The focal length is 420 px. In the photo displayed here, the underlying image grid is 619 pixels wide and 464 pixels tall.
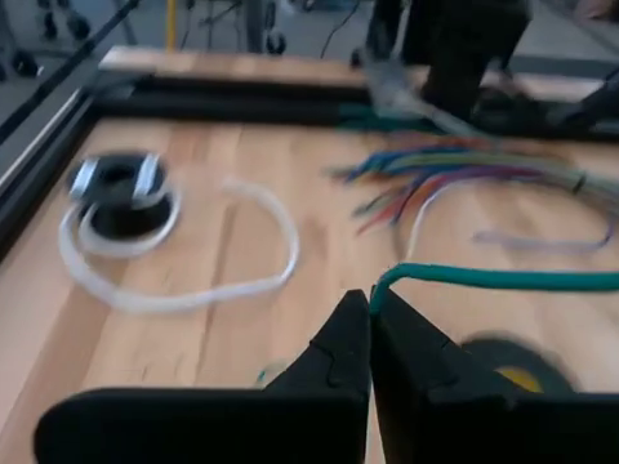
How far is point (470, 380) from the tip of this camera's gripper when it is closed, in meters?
0.051

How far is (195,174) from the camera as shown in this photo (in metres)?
0.366

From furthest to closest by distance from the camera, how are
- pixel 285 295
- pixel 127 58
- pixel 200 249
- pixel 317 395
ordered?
pixel 127 58 > pixel 200 249 > pixel 285 295 > pixel 317 395

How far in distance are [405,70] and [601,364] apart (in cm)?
37.5

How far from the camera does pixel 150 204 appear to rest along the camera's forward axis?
1.016ft

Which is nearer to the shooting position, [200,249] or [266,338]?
[266,338]

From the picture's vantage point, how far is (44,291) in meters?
0.269

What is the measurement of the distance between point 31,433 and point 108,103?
30.9 cm

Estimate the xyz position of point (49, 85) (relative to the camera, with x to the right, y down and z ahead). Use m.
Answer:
(-1.228, -0.692, 2.031)

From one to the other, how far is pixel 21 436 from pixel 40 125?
1922 mm

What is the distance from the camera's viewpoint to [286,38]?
262.5 cm

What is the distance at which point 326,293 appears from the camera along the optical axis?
0.281 metres

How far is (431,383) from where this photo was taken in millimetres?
59

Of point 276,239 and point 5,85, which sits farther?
point 5,85

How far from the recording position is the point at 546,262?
314mm

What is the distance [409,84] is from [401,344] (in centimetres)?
44.6

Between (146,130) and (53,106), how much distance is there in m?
1.833

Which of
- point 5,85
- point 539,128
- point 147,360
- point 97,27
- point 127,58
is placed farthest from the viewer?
point 97,27

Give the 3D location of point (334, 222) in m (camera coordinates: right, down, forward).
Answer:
(0.020, -0.008, 0.333)

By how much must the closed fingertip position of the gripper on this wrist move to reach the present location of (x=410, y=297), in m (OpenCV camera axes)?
(0.054, 0.025, 0.174)

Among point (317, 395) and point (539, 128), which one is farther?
point (539, 128)

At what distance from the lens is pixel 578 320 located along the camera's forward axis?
275 millimetres

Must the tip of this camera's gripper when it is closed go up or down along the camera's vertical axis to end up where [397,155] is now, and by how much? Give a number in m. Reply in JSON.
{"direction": "up", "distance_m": 0.092}

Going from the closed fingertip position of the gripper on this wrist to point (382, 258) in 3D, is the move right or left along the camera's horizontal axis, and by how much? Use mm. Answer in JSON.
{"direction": "right", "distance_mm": 38}

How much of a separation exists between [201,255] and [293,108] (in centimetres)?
20.3

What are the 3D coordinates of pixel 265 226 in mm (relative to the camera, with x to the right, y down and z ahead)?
(-34, -4, 325)

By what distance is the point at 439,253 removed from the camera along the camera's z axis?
314mm
